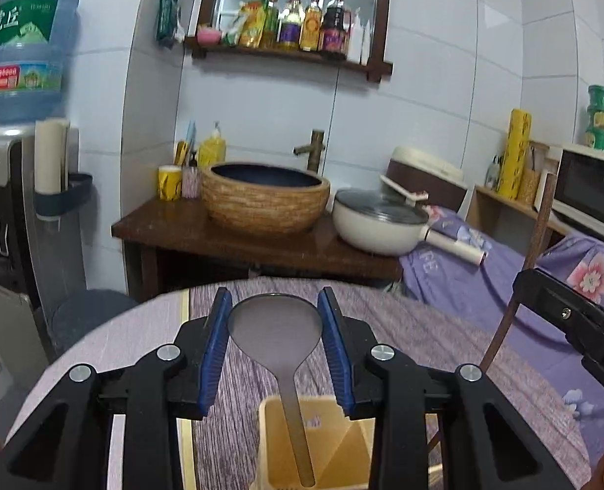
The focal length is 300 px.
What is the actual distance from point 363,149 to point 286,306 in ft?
3.536

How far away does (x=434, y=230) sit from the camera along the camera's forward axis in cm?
76.0

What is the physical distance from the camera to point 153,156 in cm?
87.9

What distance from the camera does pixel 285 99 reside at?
3.298 feet

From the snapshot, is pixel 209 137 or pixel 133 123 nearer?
pixel 133 123

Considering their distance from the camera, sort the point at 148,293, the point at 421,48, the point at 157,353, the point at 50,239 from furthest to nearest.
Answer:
the point at 421,48
the point at 148,293
the point at 50,239
the point at 157,353

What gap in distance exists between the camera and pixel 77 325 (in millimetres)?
645

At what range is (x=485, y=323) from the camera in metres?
0.660

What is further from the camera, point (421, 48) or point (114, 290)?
point (421, 48)

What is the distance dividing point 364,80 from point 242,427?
1.108 m

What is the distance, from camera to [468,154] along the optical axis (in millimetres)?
1113

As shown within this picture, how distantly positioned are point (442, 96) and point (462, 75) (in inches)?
5.79

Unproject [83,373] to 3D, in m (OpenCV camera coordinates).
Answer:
(-0.056, 0.036, 0.060)

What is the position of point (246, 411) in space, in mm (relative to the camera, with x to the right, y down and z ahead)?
(-59, 195, 311)

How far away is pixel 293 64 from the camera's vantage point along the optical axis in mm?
955

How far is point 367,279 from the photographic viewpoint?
78.9 cm

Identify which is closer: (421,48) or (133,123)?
(133,123)

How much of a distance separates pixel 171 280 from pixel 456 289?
0.827m

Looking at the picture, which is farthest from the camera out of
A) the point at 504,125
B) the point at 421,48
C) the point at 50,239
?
the point at 504,125

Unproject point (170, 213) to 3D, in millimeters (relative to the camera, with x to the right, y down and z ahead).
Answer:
(-391, -92, 843)

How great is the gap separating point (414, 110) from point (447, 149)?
21.6cm

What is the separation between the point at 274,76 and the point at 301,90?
0.361 feet

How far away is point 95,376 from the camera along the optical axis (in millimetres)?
61
